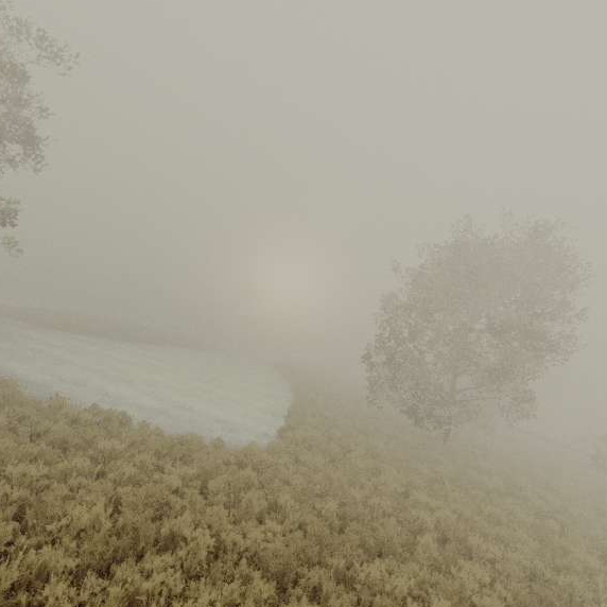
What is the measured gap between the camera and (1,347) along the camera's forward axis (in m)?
19.1

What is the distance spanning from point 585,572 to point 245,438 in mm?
11100

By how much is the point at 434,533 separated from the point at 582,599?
131 inches

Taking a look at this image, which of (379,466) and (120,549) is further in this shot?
(379,466)

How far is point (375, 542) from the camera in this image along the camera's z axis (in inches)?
307

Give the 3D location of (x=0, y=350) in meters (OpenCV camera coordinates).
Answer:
(-16.11, 2.55, 18.36)

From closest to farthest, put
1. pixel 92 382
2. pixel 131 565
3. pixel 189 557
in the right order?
pixel 131 565 → pixel 189 557 → pixel 92 382

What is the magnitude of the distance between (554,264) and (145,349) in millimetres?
34099

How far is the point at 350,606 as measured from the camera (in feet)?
18.4

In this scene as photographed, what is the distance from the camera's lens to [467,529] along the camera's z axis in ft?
28.3

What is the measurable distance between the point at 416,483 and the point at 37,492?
11.2 meters

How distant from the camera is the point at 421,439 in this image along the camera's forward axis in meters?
20.1

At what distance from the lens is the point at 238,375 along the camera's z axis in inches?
1314

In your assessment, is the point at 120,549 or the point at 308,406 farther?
the point at 308,406

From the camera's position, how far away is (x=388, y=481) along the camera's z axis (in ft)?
36.6

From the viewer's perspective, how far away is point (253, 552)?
21.3ft

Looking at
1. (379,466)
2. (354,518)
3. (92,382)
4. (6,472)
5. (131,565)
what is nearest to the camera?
(131,565)

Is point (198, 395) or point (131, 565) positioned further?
point (198, 395)

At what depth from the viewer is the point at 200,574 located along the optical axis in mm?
5461

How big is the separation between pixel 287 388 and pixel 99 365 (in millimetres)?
15297

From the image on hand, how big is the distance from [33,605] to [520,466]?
75.8ft

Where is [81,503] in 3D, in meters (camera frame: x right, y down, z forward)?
(-4.25, 3.85, 6.63)
